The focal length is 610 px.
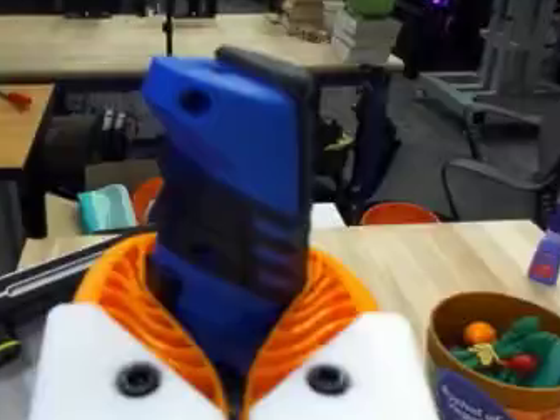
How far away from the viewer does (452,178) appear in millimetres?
1707

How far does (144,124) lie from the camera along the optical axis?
281.0 cm

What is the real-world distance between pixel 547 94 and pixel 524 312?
2864mm

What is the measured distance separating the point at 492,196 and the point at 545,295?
0.817m

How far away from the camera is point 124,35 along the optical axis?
7.985 feet

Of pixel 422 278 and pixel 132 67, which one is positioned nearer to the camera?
pixel 422 278

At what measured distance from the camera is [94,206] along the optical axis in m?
1.084

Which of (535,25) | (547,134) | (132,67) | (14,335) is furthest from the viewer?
(535,25)

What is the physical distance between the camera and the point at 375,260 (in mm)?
886

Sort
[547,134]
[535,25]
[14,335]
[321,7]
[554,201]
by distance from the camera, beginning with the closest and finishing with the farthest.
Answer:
[14,335] < [554,201] < [547,134] < [321,7] < [535,25]

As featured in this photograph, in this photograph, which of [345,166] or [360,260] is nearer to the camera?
[360,260]

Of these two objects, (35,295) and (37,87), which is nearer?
(35,295)

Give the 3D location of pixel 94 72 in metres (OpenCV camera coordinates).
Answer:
(-0.613, -0.454, 1.968)

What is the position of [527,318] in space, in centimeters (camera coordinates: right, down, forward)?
(23.2, 10.3, 60.8)

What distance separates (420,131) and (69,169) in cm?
170.1

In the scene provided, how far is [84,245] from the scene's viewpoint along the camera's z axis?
83.7 cm

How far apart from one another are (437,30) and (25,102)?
3.027m

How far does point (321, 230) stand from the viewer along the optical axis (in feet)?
3.104

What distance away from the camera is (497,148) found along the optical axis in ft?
9.723

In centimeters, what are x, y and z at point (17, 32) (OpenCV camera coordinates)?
(-105.2, -71.3, 235.7)

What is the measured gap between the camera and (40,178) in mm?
1983

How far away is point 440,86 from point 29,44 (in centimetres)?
203.4

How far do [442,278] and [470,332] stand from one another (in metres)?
0.237
